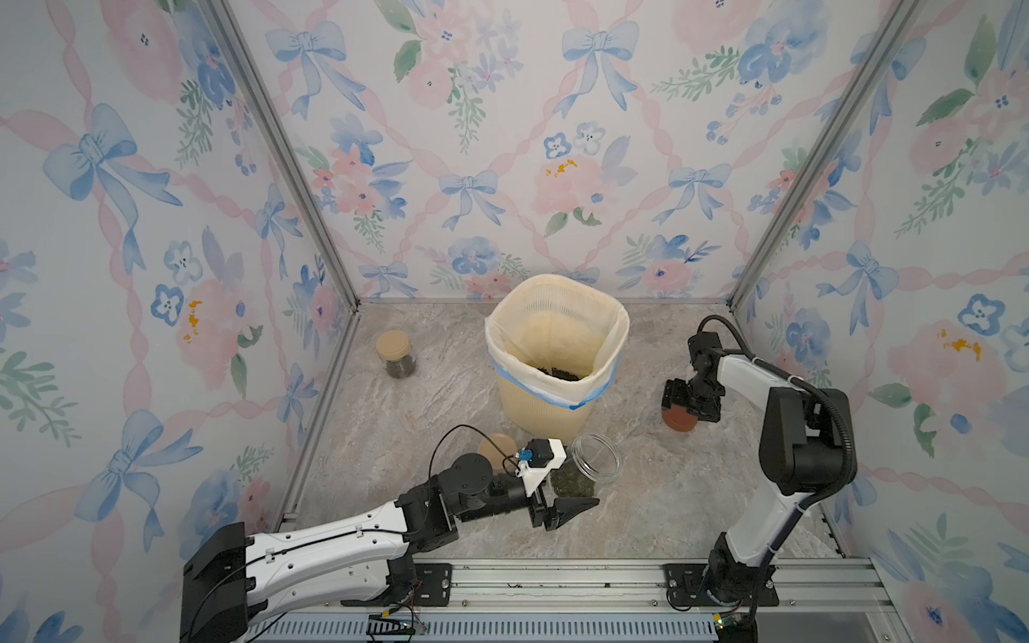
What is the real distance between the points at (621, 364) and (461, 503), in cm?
66.6
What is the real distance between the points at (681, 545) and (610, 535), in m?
0.143
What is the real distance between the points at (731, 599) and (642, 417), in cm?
40.0
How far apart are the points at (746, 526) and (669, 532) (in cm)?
22.6
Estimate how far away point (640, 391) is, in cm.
103.9
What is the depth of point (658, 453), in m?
0.932
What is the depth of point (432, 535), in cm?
54.1
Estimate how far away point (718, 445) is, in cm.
94.3
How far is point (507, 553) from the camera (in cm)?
79.7
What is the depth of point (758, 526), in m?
0.597
